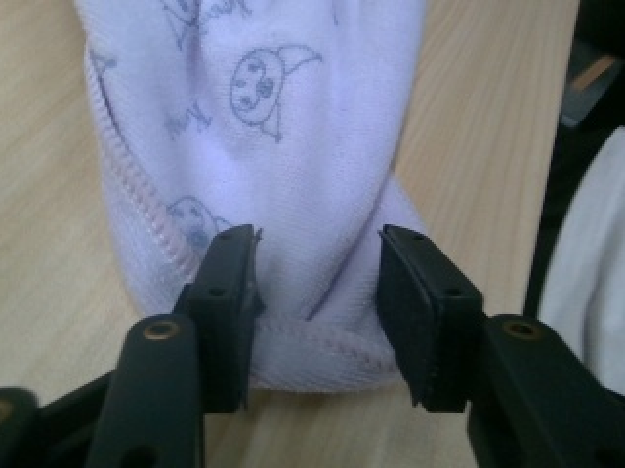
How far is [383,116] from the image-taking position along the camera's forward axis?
14.0cm

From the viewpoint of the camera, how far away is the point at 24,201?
108mm

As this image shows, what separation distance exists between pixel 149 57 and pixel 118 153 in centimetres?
3.5

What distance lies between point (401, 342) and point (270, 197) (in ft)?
0.153

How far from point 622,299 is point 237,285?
7.47 inches

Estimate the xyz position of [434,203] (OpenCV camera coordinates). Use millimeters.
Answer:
(40, -10, 142)

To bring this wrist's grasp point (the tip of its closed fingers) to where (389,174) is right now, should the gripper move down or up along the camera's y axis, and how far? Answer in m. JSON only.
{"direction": "up", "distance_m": 0.026}

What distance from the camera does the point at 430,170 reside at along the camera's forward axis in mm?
149

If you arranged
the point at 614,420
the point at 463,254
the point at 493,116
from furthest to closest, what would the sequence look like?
the point at 493,116
the point at 463,254
the point at 614,420

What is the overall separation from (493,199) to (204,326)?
11.6 centimetres

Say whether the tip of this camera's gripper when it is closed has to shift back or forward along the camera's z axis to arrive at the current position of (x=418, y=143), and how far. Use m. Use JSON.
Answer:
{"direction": "forward", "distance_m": 0.039}

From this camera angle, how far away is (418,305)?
3.08 inches

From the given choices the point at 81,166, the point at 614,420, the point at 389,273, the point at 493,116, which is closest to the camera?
the point at 614,420

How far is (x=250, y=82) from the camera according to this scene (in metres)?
0.125

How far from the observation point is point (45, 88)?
0.125 m

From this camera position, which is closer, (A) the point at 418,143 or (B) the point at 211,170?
(B) the point at 211,170

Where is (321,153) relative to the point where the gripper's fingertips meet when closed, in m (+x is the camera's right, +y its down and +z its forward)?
(0.002, -0.030, 0.006)

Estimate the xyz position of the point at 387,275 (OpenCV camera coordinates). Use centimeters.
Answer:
(1.6, 0.9, 9.5)

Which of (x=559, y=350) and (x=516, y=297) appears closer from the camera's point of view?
(x=559, y=350)

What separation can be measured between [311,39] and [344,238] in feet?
0.247

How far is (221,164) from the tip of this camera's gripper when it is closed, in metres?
0.037

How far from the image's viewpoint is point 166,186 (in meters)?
0.104

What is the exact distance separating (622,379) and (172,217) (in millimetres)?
183

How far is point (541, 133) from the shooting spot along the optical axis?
171 mm

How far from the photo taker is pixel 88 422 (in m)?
0.060

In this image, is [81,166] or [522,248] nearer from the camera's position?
[81,166]

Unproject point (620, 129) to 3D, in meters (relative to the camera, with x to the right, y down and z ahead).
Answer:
(0.188, -0.064, 0.275)
